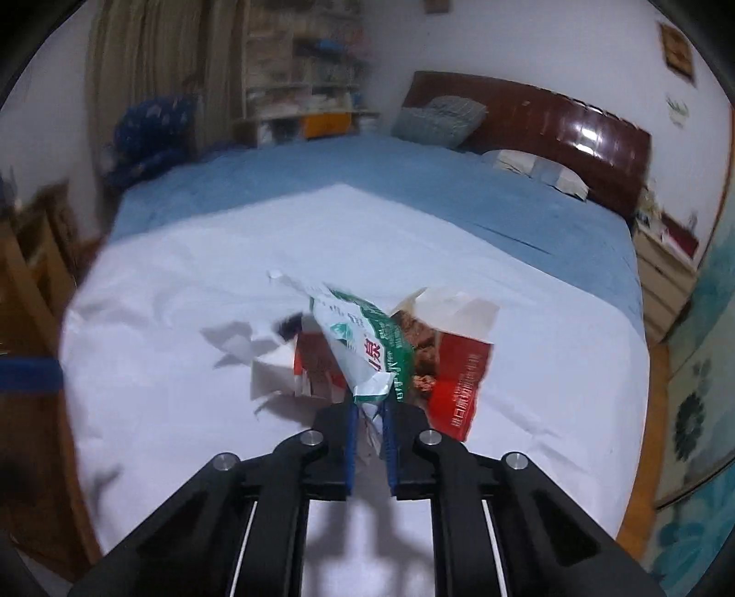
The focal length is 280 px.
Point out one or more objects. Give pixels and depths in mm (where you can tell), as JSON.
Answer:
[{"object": "green-and-white plastic wrapper", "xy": [362, 347]}, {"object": "blue bedcover", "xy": [414, 193], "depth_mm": 730}, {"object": "white sheet", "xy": [183, 413], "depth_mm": 184}]

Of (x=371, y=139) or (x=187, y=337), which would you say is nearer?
(x=187, y=337)

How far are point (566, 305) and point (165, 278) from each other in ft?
2.010

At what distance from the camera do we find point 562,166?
1145 mm

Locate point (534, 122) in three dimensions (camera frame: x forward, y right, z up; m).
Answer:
(1.248, 1.057, 1.206)

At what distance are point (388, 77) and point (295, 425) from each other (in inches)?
108.79

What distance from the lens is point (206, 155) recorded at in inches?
51.52

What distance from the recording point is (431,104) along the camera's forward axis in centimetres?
159.5

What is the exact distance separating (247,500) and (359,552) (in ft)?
0.365

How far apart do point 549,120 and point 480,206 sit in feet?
4.352

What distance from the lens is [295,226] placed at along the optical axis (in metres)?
0.508

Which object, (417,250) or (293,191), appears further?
(293,191)

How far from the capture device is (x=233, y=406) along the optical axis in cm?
19.7

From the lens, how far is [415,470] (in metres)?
0.072

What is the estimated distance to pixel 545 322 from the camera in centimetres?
32.7

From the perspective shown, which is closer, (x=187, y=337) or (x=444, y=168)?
(x=187, y=337)

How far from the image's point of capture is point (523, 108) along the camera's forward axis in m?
1.262

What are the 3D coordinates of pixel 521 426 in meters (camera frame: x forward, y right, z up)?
(0.204, 0.133, -0.099)
